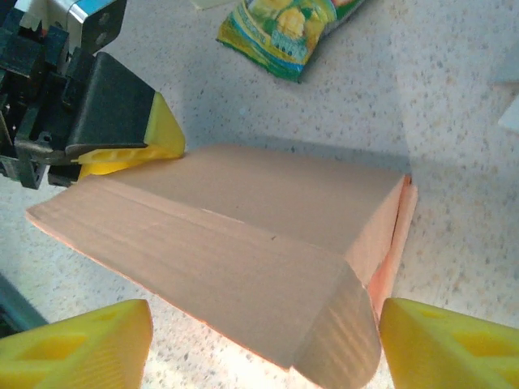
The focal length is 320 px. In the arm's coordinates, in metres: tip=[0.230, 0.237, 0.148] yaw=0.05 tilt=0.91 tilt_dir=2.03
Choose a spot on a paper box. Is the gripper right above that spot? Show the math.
Paper box: at (268, 243)
Going straight down, the gripper lands at: (265, 315)
Gap right in the image: about -0.003 m
Gap up in the image: about 0.023 m
Image right, in the arm's axes = (cos(yaw), sin(yaw)) = (cos(0.05), sin(0.05)) = (0.999, 0.050)
Image up, in the arm's axes = (-sin(yaw), cos(yaw)) = (-0.050, 0.999)
Move = gap right * image right + gap up * image up = -0.003 * (0.999, 0.050) + 0.023 * (-0.050, 0.999) = (-0.004, 0.023) m
Goal = tip + move = (0.230, 0.237) + (-0.004, 0.023) = (0.226, 0.260) m
Length of the move = sqrt((-0.004)^2 + 0.023^2) = 0.023 m
Lined up (within 0.02 m)? 0.023 >= 0.02, so no
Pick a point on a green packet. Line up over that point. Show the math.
Green packet: at (278, 32)
Going straight down, the gripper lands at: (265, 315)
Gap right in the image: about -0.034 m, ignoring height (the point only appears right of the landing spot because of the viewpoint)
Gap up in the image: about 0.220 m
Image right, in the arm's axes = (cos(yaw), sin(yaw)) = (cos(0.05), sin(0.05)) = (0.999, 0.050)
Image up, in the arm's axes = (-sin(yaw), cos(yaw)) = (-0.050, 0.999)
Move = gap right * image right + gap up * image up = -0.034 * (0.999, 0.050) + 0.220 * (-0.050, 0.999) = (-0.045, 0.218) m
Goal = tip + move = (0.230, 0.237) + (-0.045, 0.218) = (0.185, 0.455) m
Length of the move = sqrt((-0.045)^2 + 0.218^2) = 0.223 m
Lined up to begin with (within 0.02 m)? 0.223 >= 0.02, so no
